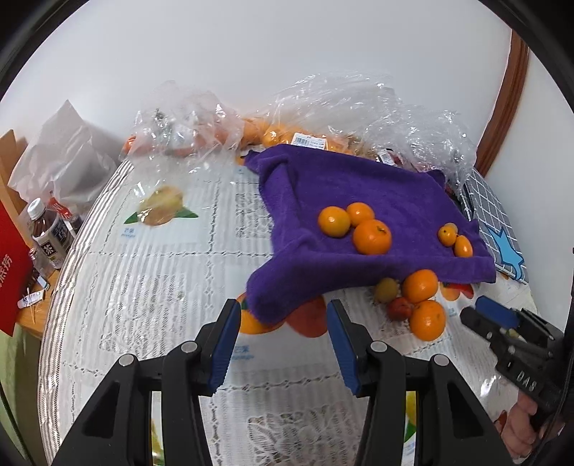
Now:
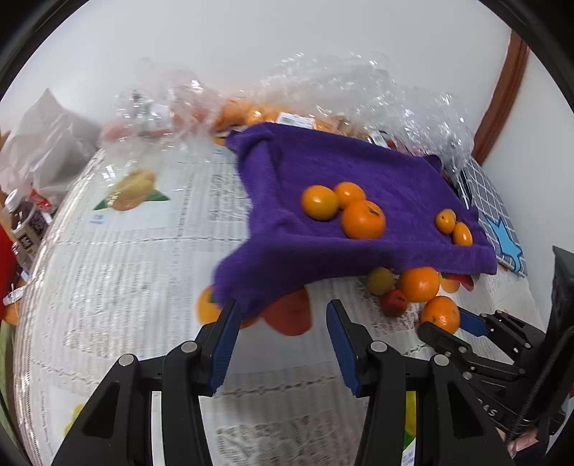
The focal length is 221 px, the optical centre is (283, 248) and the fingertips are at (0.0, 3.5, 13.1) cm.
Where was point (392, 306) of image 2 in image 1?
[397, 312]
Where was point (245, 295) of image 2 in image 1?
[272, 303]
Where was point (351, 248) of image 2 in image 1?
[362, 263]
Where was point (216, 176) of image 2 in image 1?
[240, 195]
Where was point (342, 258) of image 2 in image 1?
[354, 272]
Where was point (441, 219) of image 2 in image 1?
[443, 233]
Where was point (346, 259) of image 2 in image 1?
[358, 272]
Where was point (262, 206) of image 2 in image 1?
[284, 225]
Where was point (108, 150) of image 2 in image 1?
[137, 167]
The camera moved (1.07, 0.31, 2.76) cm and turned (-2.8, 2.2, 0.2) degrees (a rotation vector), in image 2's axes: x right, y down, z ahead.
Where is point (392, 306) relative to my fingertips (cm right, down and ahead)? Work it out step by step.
Match in image 1: (397, 312)
Lens distortion: too large to triangulate
Estimated depth ~ 16.0 cm
Right of the camera ~ 8.9 cm
Down from the camera ~ 4.7 cm
Offset = (right, down, depth) - fingertips = (8.9, 4.7, 16.0) - (0.0, 3.5, 13.1) = (8.9, 1.2, 2.9) cm
Between the fingers? no
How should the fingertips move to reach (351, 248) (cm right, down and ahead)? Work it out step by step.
Match in image 1: (362, 263)
Lens distortion: small
Corrected for the turn = (362, 263) rotated by (2.8, -2.2, -0.2) degrees = (352, 252)
Parallax in y = 252 - 248 = 4 px, too small to triangulate
Estimated depth ~ 15.9 cm
Right of the camera ~ 5.1 cm
Down from the camera ~ 0.0 cm
Offset = (right, down, depth) - fingertips = (5.1, 0.0, 15.9) - (0.0, 3.5, 13.1) = (5.1, -3.5, 2.8) cm
Between the fingers? no
